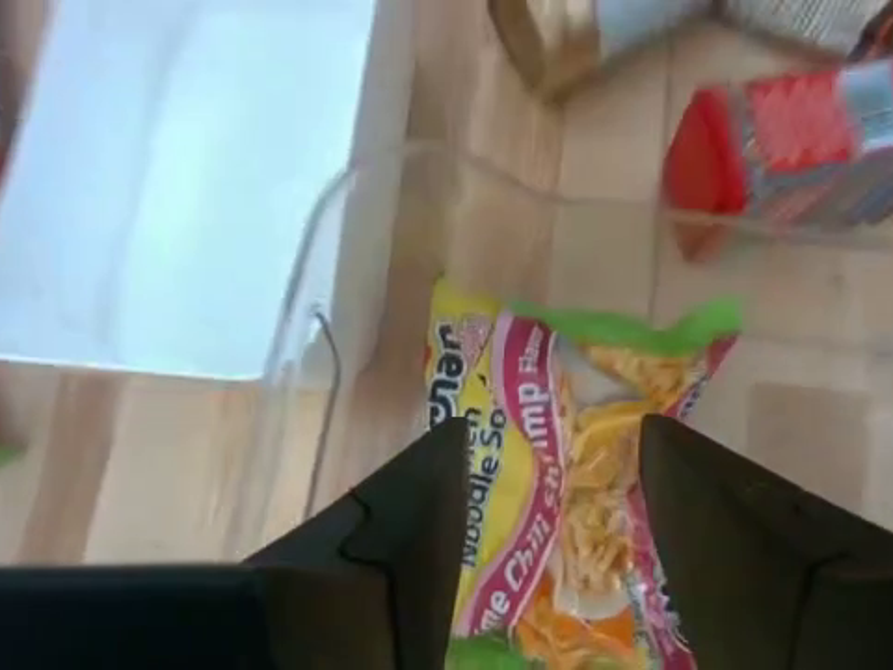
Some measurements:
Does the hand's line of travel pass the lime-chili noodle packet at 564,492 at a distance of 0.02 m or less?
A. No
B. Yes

A.

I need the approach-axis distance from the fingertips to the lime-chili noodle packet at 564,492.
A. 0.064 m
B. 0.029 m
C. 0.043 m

A.

